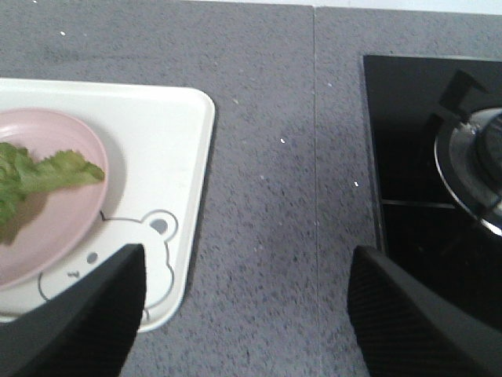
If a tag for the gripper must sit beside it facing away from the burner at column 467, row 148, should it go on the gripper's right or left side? Left
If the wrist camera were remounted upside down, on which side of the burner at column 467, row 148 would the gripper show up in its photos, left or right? Right
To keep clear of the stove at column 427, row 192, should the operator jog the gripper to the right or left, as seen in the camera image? Left
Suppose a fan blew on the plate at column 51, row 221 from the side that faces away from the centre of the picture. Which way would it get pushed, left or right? Right
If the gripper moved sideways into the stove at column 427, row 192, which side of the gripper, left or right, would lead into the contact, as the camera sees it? Right
